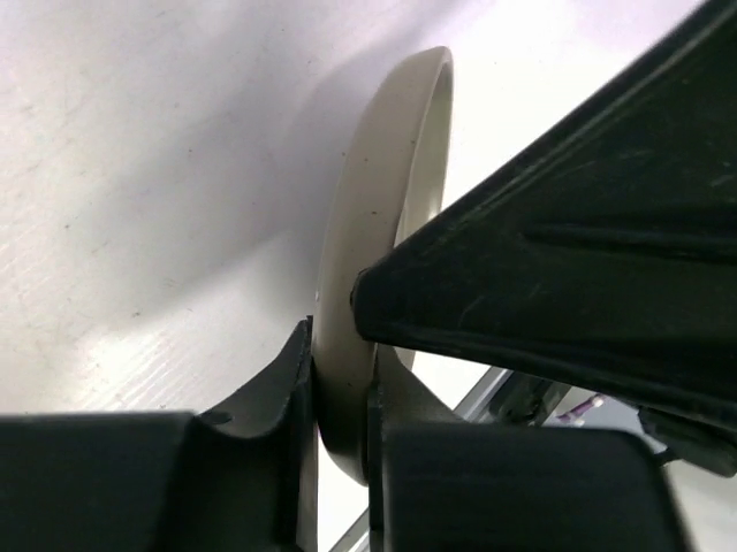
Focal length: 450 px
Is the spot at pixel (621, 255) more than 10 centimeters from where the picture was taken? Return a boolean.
False

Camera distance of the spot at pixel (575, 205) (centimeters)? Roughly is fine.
The spot at pixel (575, 205) has a depth from the camera of 7 centimeters.

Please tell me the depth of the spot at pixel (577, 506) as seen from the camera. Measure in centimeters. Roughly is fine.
From the viewpoint of this photo, the spot at pixel (577, 506) is 3 centimeters away.

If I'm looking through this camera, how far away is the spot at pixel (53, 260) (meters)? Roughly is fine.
The spot at pixel (53, 260) sits 0.14 meters from the camera.

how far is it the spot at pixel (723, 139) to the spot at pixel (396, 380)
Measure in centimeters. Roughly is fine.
The segment joining the spot at pixel (723, 139) and the spot at pixel (396, 380) has a length of 7 centimeters.

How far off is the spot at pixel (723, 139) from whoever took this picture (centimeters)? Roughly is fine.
Along the camera's viewing axis, the spot at pixel (723, 139) is 6 centimeters out.

